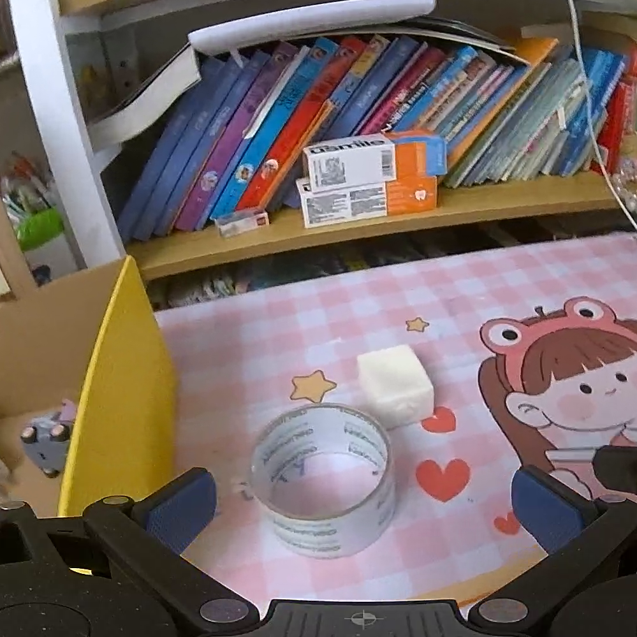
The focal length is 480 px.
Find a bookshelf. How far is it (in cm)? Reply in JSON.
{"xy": [582, 193], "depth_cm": 53.2}
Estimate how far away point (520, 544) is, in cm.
24.9
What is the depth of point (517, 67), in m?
0.461
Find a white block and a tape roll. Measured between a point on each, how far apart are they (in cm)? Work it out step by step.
White block: pixel (395, 380), depth ≈ 32.0 cm
Tape roll: pixel (313, 432), depth ≈ 29.6 cm
Difference in the image plane ≈ 6.2 cm
Depth difference = 32.0 - 29.6 = 2.4 cm
Total distance = sqrt(difference in the image plane^2 + depth difference^2) = sqrt(6.2^2 + 2.4^2) = 6.6 cm
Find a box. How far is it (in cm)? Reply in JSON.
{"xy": [405, 196], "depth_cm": 48.0}
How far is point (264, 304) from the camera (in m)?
0.451
